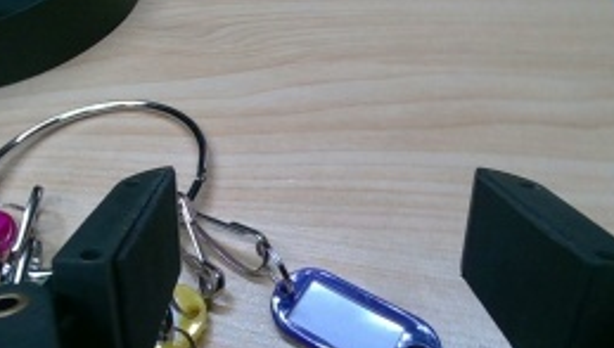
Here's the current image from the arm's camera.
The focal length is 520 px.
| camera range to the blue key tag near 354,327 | 5.3in |
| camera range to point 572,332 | 2.9in |
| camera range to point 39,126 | 7.9in |
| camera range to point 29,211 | 6.4in |
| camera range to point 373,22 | 9.4in |
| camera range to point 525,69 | 8.2in |
